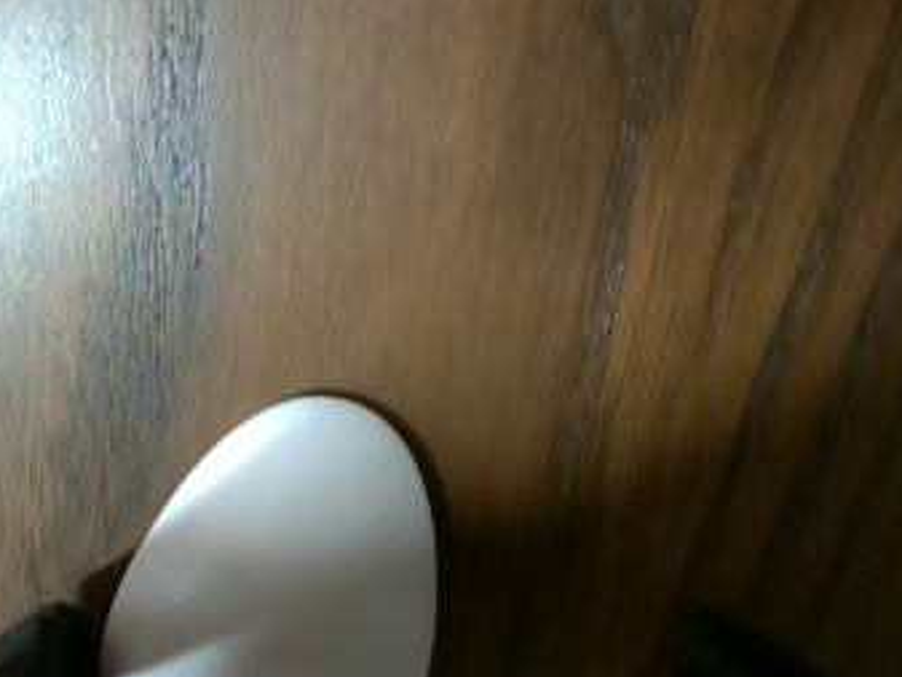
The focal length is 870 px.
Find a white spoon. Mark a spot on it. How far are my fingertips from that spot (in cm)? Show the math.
Where the fingertips would meet: at (366, 654), depth ≈ 9.5 cm
White spoon: at (274, 611), depth ≈ 8.6 cm
Ahead = object depth - fingertip depth = 8.6 - 9.5 = -0.9 cm
Right of the fingertips ≈ -0.9 cm
Down from the fingertips ≈ -0.7 cm
Total distance = sqrt(ahead^2 + right^2 + down^2) = sqrt((-0.9)^2 + (-0.9)^2 + (-0.7)^2) = 1.5 cm
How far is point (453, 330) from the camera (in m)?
0.086
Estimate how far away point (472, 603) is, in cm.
9.5
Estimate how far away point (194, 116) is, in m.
0.080
